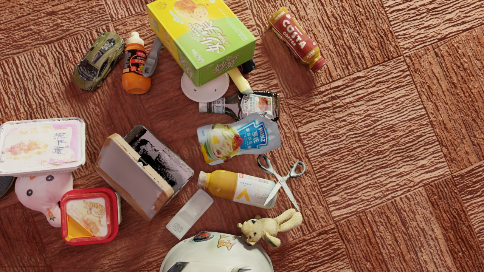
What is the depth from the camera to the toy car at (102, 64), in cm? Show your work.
Edges: (118, 35), (79, 87)
Physical size across the view ≈ 15.8 cm
Size in the image = √((118 − 79)² + (87 − 35)²) = 65 px
Focal length ≈ 350 px
Depth = focal length × physical size ÷ size in the image = 350 × 15.8 ÷ 65 = 85.1 cm
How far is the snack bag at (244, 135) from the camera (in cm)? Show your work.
Edges: (200, 148), (278, 127)
Physical size across the view ≈ 19.1 cm
Size in the image = √((278 − 200)² + (148 − 127)²) = 81 px
Depth = focal length × physical size ÷ size in the image = 350 × 19.1 ÷ 81 = 82.5 cm
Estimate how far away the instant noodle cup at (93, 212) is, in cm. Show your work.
Edges: (60, 216), (118, 216)
Physical size across the view ≈ 12.8 cm
Size in the image = 118 − 60 = 58 px
Depth = focal length × physical size ÷ size in the image = 350 × 12.8 ÷ 58 = 77.2 cm
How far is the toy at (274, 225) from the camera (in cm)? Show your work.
Edges: (240, 231), (302, 218)
Physical size across the view ≈ 14.8 cm
Size in the image = √((302 − 240)² + (231 − 218)²) = 63 px
Depth = focal length × physical size ÷ size in the image = 350 × 14.8 ÷ 63 = 82.2 cm
